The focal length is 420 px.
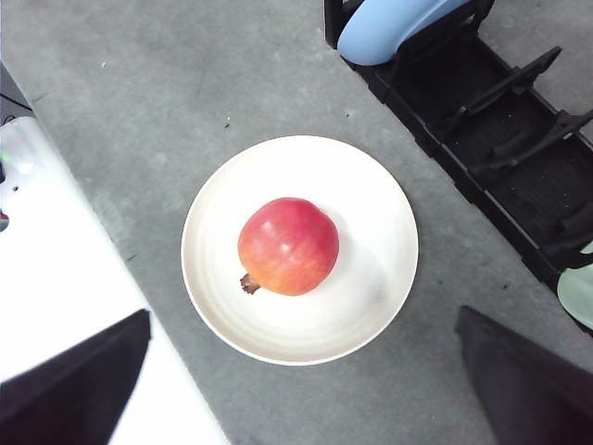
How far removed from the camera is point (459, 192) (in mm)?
387

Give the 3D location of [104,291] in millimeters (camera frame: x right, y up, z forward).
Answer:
(-180, -63, 379)

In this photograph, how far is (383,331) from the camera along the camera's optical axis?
1.154 ft

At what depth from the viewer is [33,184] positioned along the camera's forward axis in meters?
0.42

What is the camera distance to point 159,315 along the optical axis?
0.37 metres

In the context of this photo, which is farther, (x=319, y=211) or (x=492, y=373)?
(x=319, y=211)

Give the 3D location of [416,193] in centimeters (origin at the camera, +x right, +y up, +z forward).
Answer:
(10.4, 2.6, 39.0)

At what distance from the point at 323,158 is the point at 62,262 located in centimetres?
26.1

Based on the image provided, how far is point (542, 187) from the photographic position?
37.6cm

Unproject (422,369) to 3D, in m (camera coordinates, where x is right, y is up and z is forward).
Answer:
(0.095, -0.120, 0.339)

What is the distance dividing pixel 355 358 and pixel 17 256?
1.070 ft

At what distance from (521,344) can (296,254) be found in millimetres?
211

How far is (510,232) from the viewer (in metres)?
0.36

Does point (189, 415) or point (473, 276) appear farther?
point (473, 276)

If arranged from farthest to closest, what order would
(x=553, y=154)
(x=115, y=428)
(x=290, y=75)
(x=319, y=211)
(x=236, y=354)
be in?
(x=290, y=75)
(x=553, y=154)
(x=236, y=354)
(x=319, y=211)
(x=115, y=428)

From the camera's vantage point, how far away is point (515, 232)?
35.4cm

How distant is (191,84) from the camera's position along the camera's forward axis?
448mm

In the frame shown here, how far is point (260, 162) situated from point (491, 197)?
0.21 meters

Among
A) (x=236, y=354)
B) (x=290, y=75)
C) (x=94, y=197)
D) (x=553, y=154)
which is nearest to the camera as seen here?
(x=236, y=354)

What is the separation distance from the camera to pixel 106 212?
1.327ft

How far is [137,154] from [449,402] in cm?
36.4

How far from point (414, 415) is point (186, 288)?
21.7cm

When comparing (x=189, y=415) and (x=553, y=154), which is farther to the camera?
(x=553, y=154)
